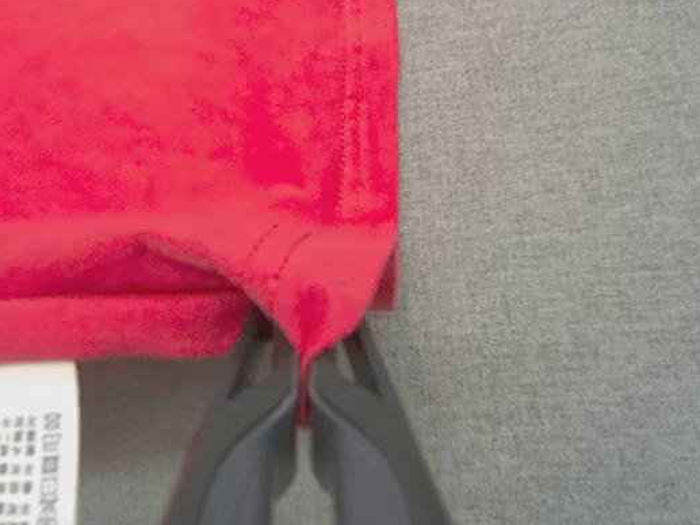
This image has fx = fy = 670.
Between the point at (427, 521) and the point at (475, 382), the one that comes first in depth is the point at (427, 521).
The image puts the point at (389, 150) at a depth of 196 mm.
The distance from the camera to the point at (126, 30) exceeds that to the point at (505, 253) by 42 mm.
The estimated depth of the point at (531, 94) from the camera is 201 mm.
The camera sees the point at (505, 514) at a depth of 174 mm.
